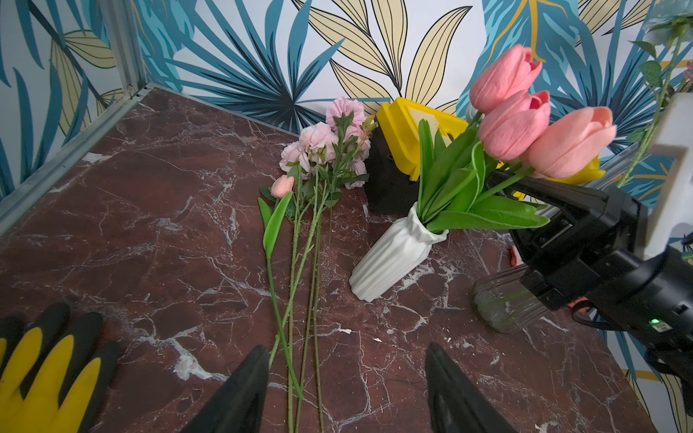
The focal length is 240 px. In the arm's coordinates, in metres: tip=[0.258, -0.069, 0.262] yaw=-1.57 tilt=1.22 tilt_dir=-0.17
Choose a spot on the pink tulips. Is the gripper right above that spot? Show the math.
Pink tulips: at (524, 112)
Where the gripper would land: (249, 409)
Error right in the image ≈ 0.097 m
Error up in the image ≈ 0.128 m
Image right, in the arm's axes = (cos(yaw), sin(yaw)) = (cos(-1.57), sin(-1.57)) = (0.001, -1.000)
Image up, in the arm's axes = (-sin(yaw), cos(yaw)) = (1.000, 0.001)
Move = error right × image right + error up × image up = 0.097 × (0.001, -1.000) + 0.128 × (1.000, 0.001) = (0.128, -0.097) m
Target = tip + move = (0.258, -0.069) + (0.128, -0.097) = (0.386, -0.166) m
Distance to move = √(0.128² + (-0.097)²) = 0.161 m
Lined up (within 0.02 m)? 0.161 ≥ 0.02, so no
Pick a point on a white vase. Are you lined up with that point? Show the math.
White vase: at (393, 255)
Where the gripper would land: (249, 409)
Error right in the image ≈ 0.125 m
Error up in the image ≈ 0.144 m
Image right, in the arm's axes = (cos(yaw), sin(yaw)) = (cos(-1.57), sin(-1.57)) = (0.001, -1.000)
Image up, in the arm's axes = (-sin(yaw), cos(yaw)) = (1.000, 0.001)
Move = error right × image right + error up × image up = 0.125 × (0.001, -1.000) + 0.144 × (1.000, 0.001) = (0.144, -0.125) m
Target = tip + move = (0.258, -0.069) + (0.144, -0.125) = (0.402, -0.194) m
Distance to move = √(0.144² + (-0.125)²) = 0.191 m
Lined up (within 0.02 m)? 0.191 ≥ 0.02, so no
